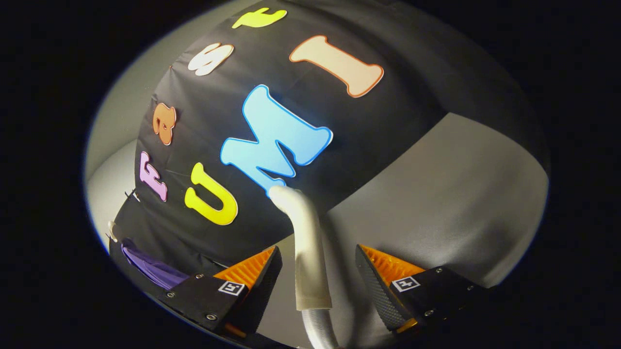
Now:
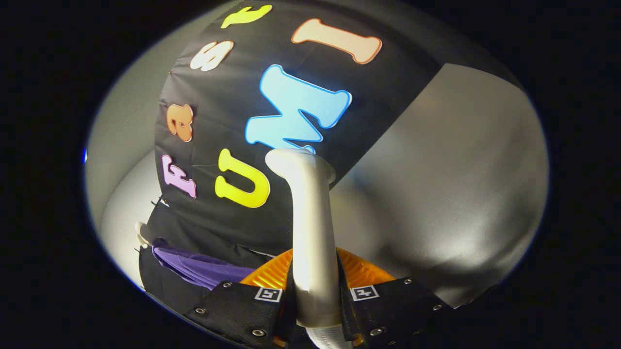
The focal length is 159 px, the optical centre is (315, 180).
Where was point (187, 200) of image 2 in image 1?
[157, 201]
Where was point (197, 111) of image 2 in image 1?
[181, 117]
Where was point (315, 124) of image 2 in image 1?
[290, 158]
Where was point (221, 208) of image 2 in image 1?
[189, 217]
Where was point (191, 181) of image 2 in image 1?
[163, 185]
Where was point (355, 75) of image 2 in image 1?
[343, 109]
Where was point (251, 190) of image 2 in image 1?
[219, 208]
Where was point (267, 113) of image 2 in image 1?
[245, 137]
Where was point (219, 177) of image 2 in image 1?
[190, 189]
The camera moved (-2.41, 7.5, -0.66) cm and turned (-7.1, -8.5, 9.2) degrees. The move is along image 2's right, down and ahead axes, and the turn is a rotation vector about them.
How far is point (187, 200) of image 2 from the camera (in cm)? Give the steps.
Same point in image 1: (157, 201)
Lens distortion: too large to triangulate
Depth ≈ 81.6 cm
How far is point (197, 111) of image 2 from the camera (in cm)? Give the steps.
Same point in image 1: (181, 117)
Lens distortion: too large to triangulate
Depth ≈ 48.6 cm
